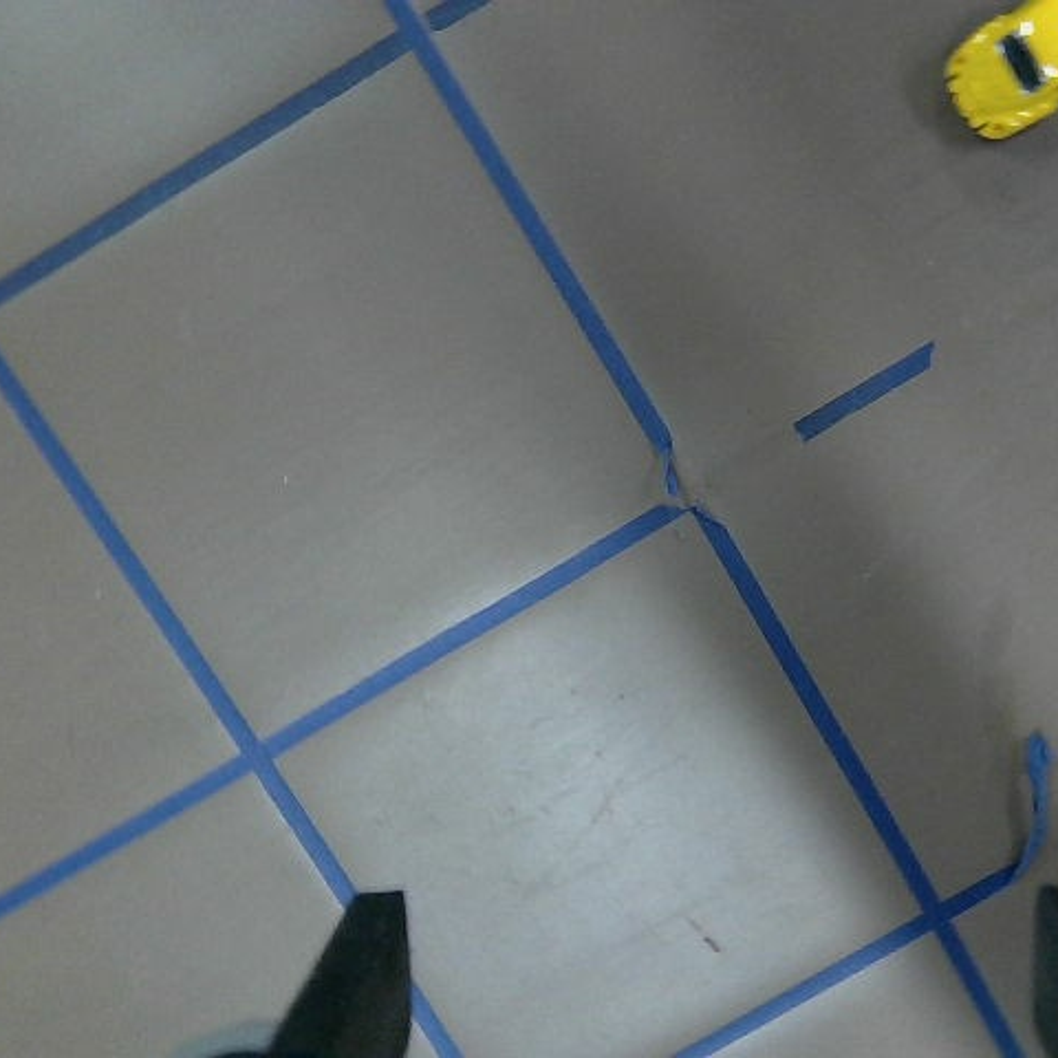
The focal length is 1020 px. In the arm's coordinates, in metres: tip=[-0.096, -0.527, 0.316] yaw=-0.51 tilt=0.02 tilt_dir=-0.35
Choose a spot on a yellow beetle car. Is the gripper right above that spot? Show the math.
Yellow beetle car: pixel (1041, 54)
Where the gripper would land: (660, 586)
Error right in the picture ≈ 0.160 m
Error up in the picture ≈ 0.229 m
Picture right, in the arm's axes = (cos(yaw), sin(yaw)) = (cos(-0.51), sin(-0.51)) = (0.873, -0.488)
Picture up, in the arm's axes = (-sin(yaw), cos(yaw)) = (0.488, 0.873)
Move = error right × picture right + error up × picture up = 0.160 × (0.873, -0.488) + 0.229 × (0.488, 0.873) = (0.251, 0.122) m
Target = tip + move = (-0.096, -0.527) + (0.251, 0.122) = (0.155, -0.405) m
Distance to move = √(0.251² + 0.122²) = 0.279 m
Lined up (within 0.02 m)? 0.279 ≥ 0.02, so no
